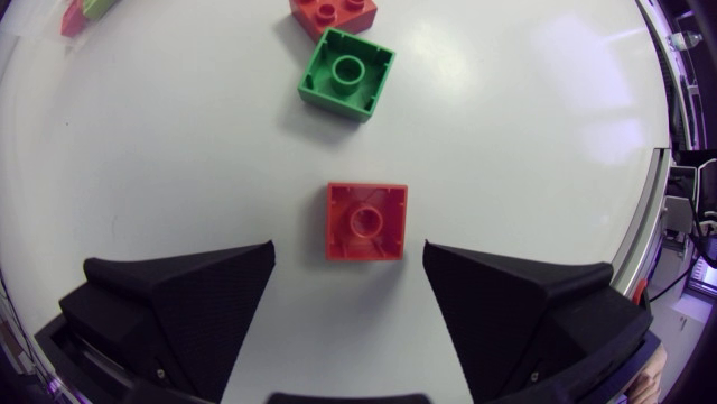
true distance the red brick at (334,11) to the orange-red brick at (366,220): 9.3 centimetres
grip width for the orange-red brick at (366,220): 3.2 centimetres
